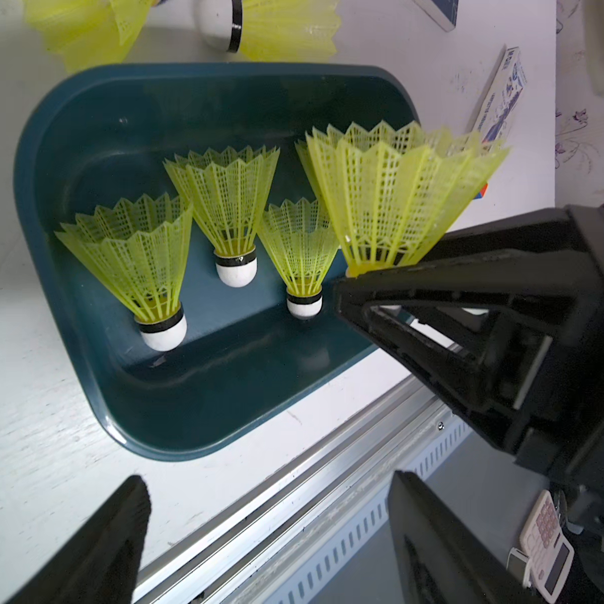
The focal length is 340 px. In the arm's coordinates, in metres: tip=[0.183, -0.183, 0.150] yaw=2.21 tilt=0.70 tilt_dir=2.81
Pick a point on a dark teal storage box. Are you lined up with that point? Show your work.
Dark teal storage box: pixel (174, 403)
Spot straight below the gripper: (147, 367)
Error right in the picture: about 0.009 m
Error up in the picture: about -0.017 m
Picture right, in the arm's axes = (cos(yaw), sin(yaw)) = (cos(2.21), sin(2.21)) = (-0.597, 0.803)
Picture up, in the arm's axes = (-sin(yaw), cos(yaw)) = (-0.803, -0.597)
Move = error right * picture right + error up * picture up = 0.009 * (-0.597, 0.803) + (-0.017) * (-0.803, -0.597) = (0.008, 0.017) m
Goal = tip + move = (0.183, -0.183) + (0.008, 0.017) = (0.191, -0.166) m
Length of the move = sqrt(0.008^2 + 0.017^2) = 0.019 m
Lined up (within 0.02 m)? 0.019 < 0.02, so yes
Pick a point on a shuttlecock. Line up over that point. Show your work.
Shuttlecock: pixel (130, 242)
Spot straight below the gripper: (147, 367)
Error right in the picture: about -0.018 m
Error up in the picture: about 0.067 m
Picture right, in the arm's axes = (cos(yaw), sin(yaw)) = (cos(2.21), sin(2.21)) = (-0.597, 0.803)
Picture up, in the arm's axes = (-sin(yaw), cos(yaw)) = (-0.803, -0.597)
Move = error right * picture right + error up * picture up = -0.018 * (-0.597, 0.803) + 0.067 * (-0.803, -0.597) = (-0.043, -0.054) m
Goal = tip + move = (0.183, -0.183) + (-0.043, -0.054) = (0.140, -0.237) m
Length of the move = sqrt((-0.043)^2 + (-0.054)^2) = 0.069 m
Lined up before moving (within 0.02 m)? 0.069 >= 0.02, so no
